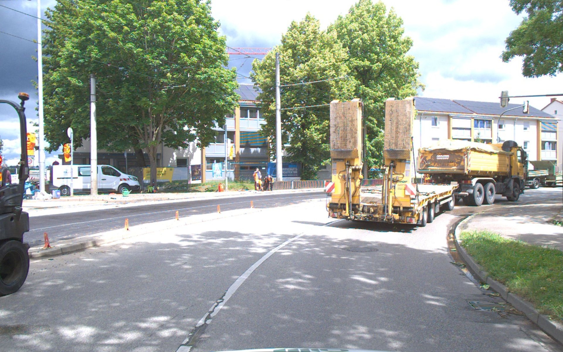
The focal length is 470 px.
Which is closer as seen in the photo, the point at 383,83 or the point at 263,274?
the point at 263,274

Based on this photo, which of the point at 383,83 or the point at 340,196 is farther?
the point at 383,83

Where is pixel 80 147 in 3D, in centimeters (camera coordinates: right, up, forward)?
(-1718, 204, 3950)

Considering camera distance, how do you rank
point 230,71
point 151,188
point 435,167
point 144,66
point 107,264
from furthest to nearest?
point 230,71 > point 151,188 > point 144,66 > point 435,167 > point 107,264

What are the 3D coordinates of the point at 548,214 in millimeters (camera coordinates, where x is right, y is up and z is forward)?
(8747, -1316, 15799)

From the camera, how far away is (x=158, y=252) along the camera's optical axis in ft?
29.6

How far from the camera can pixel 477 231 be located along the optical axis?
11117 mm

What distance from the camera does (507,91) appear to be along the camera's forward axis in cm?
3064

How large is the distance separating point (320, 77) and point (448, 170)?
67.6ft

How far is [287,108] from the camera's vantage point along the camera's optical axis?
42.2 metres

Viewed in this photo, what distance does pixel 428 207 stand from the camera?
49.7 ft

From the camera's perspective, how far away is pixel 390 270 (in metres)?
7.77

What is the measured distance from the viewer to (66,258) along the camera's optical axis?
815cm

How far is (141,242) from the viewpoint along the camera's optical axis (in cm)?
1030

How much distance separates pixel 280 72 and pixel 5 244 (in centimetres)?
3774

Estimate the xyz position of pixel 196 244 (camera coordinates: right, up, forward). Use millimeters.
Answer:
(-1918, -1460, 10143)

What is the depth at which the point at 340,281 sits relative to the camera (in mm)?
6890

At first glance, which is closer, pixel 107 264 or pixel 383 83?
pixel 107 264

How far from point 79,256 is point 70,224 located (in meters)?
5.59

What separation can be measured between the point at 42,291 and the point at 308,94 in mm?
37836

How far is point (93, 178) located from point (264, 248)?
21.4 meters

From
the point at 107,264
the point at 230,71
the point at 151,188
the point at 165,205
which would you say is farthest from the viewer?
the point at 230,71

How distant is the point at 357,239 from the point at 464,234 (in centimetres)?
246
